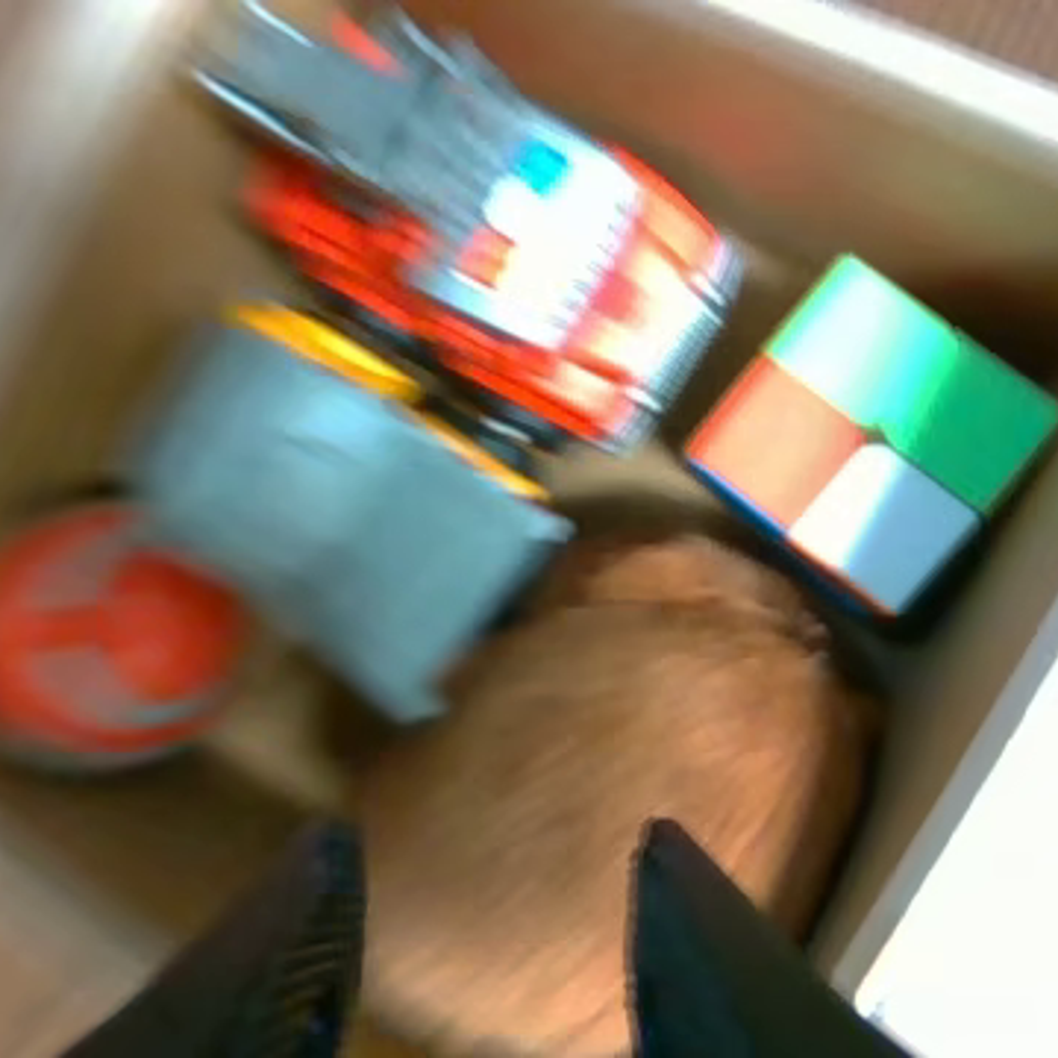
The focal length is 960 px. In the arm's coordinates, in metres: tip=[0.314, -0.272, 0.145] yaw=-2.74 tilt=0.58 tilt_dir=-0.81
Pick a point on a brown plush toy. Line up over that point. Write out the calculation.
Brown plush toy: at (659, 703)
Where the gripper would land: (565, 762)
Gap right in the picture ≈ 0.015 m
Gap up in the picture ≈ 0.011 m
Picture right, in the arm's axes = (cos(yaw), sin(yaw)) = (cos(-2.74), sin(-2.74)) = (-0.920, -0.391)
Picture up, in the arm's axes = (-sin(yaw), cos(yaw)) = (0.391, -0.920)
Move = gap right × picture right + gap up × picture up = 0.015 × (-0.920, -0.391) + 0.011 × (0.391, -0.920) = (-0.009, -0.016) m
New position = tip + move = (0.314, -0.272) + (-0.009, -0.016) = (0.305, -0.288) m
Length of the move = √((-0.009)² + (-0.016)²) = 0.018 m
Lined up before the move (within 0.02 m)? 0.018 < 0.02, so yes
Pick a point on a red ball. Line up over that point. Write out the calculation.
Red ball: at (98, 645)
Where the gripper would land: (565, 762)
Gap right in the picture ≈ -0.092 m
Gap up in the picture ≈ 0.018 m
Picture right, in the arm's axes = (cos(yaw), sin(yaw)) = (cos(-2.74), sin(-2.74)) = (-0.920, -0.391)
Picture up, in the arm's axes = (-sin(yaw), cos(yaw)) = (0.391, -0.920)
Move = gap right × picture right + gap up × picture up = -0.092 × (-0.920, -0.391) + 0.018 × (0.391, -0.920) = (0.092, 0.019) m
New position = tip + move = (0.314, -0.272) + (0.092, 0.019) = (0.406, -0.253) m
Length of the move = √(0.092² + 0.019²) = 0.094 m
Lined up before the move (within 0.02 m)? 0.094 ≥ 0.02, so no
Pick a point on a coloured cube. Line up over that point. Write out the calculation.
Coloured cube: at (868, 442)
Where the gripper would land: (565, 762)
Gap right in the picture ≈ 0.055 m
Gap up in the picture ≈ 0.059 m
Picture right, in the arm's axes = (cos(yaw), sin(yaw)) = (cos(-2.74), sin(-2.74)) = (-0.920, -0.391)
Picture up, in the arm's axes = (-sin(yaw), cos(yaw)) = (0.391, -0.920)
Move = gap right × picture right + gap up × picture up = 0.055 × (-0.920, -0.391) + 0.059 × (0.391, -0.920) = (-0.028, -0.076) m
New position = tip + move = (0.314, -0.272) + (-0.028, -0.076) = (0.286, -0.348) m
Length of the move = √((-0.028)² + (-0.076)²) = 0.081 m
Lined up before the move (within 0.02 m)? 0.081 ≥ 0.02, so no
